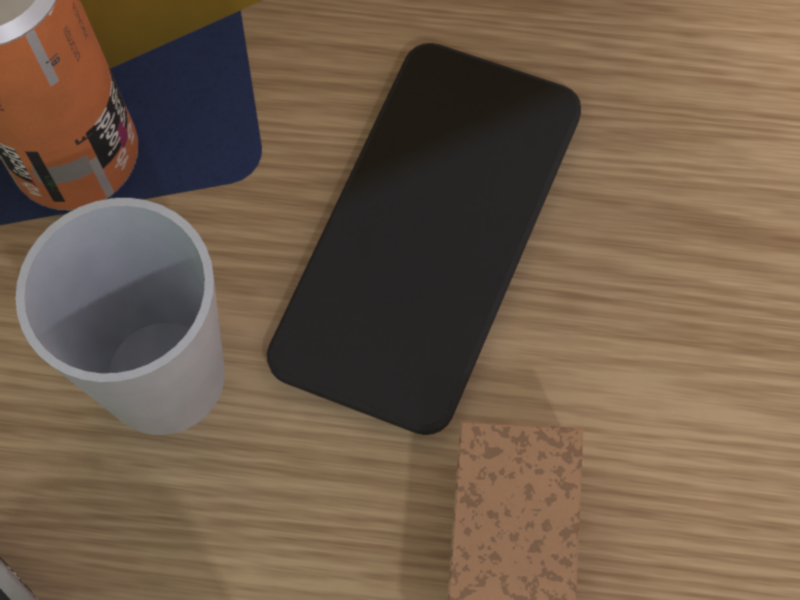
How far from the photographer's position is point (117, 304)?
64.5 centimetres

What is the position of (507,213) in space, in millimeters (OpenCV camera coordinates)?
(42, -34, 671)

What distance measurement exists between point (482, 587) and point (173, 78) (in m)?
0.26

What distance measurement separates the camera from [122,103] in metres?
0.67

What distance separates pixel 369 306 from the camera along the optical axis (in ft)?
2.16

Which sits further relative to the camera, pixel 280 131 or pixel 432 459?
pixel 280 131

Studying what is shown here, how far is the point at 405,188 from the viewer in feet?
2.22

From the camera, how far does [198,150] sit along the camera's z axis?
0.70 meters

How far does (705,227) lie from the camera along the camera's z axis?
672 mm

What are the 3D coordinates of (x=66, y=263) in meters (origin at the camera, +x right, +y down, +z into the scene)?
(-0.118, -0.013, 0.606)

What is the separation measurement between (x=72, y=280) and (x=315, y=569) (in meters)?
0.14

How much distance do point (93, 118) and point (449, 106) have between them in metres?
0.14

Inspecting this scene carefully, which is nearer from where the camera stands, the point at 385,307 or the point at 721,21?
the point at 385,307

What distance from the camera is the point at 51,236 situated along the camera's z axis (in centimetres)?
59.0

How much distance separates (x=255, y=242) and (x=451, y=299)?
8.4cm

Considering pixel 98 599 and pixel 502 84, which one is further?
pixel 502 84

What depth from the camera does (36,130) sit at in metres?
0.63
